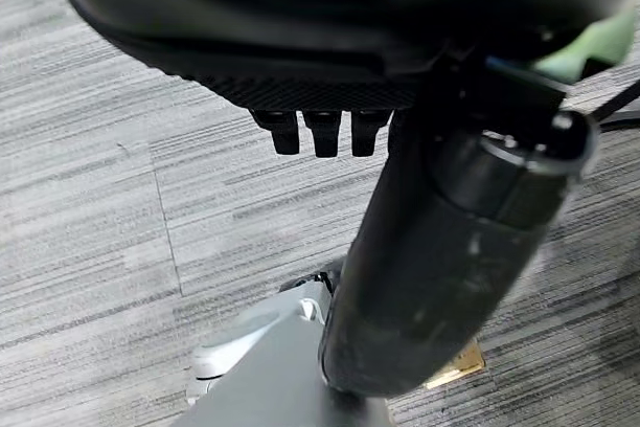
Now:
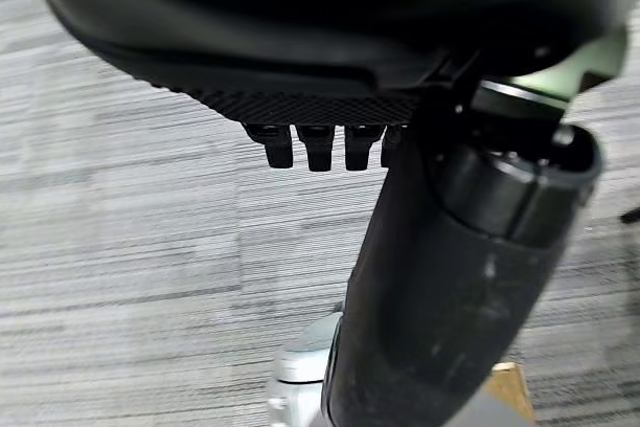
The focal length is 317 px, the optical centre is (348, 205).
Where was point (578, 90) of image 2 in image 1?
on the gripper
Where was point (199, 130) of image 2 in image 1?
[106, 134]
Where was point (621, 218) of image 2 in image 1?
hidden
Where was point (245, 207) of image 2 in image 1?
[170, 207]
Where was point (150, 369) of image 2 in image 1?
[97, 392]
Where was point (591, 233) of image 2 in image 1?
hidden
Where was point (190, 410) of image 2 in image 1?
[148, 423]
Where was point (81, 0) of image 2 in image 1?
on the gripper
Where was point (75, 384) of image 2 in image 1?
[22, 422]
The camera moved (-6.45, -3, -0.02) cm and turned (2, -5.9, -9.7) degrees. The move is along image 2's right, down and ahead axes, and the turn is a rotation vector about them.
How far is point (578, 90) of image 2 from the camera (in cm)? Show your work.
In image 1: it moves with the camera, so can't triangulate
Estimated depth ≈ 4.9 cm
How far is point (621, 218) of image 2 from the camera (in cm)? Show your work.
In image 1: hidden, so can't triangulate
Estimated depth ≈ 62.0 cm
